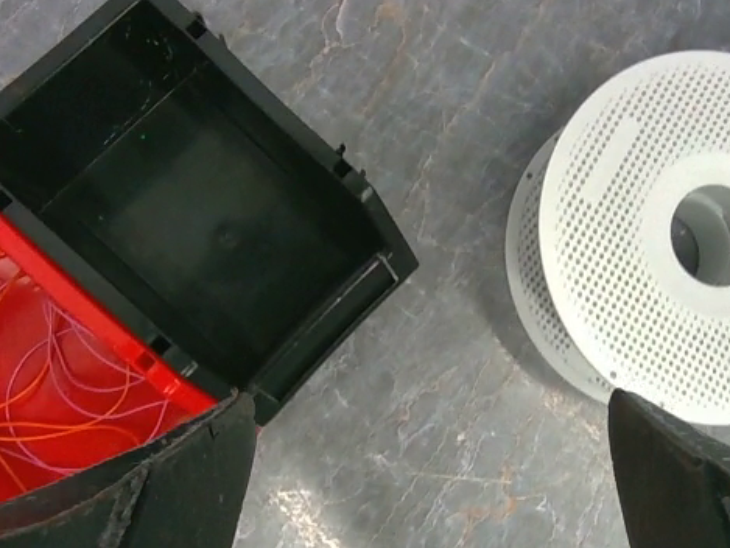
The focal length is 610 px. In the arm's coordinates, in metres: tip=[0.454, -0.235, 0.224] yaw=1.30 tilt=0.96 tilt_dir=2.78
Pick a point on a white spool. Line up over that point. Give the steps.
White spool: at (694, 144)
Spot straight below the gripper: (391, 393)
Offset right in the image ~ 0.158 m
Offset up in the image ~ 0.130 m
Image right, in the arm's axes = (cos(yaw), sin(yaw)) = (cos(1.30), sin(1.30)) = (0.267, 0.964)
Image up, in the arm's axes = (-sin(yaw), cos(yaw)) = (-0.964, 0.267)
Move = offset right * image right + offset up * image up = 0.158 * (0.267, 0.964) + 0.130 * (-0.964, 0.267) = (-0.083, 0.187) m
Target = tip + move = (0.454, -0.235) + (-0.083, 0.187) = (0.371, -0.048) m
Length of the move = sqrt((-0.083)**2 + 0.187**2) = 0.205 m
Lined up before moving (within 0.02 m)? 0.205 >= 0.02, so no
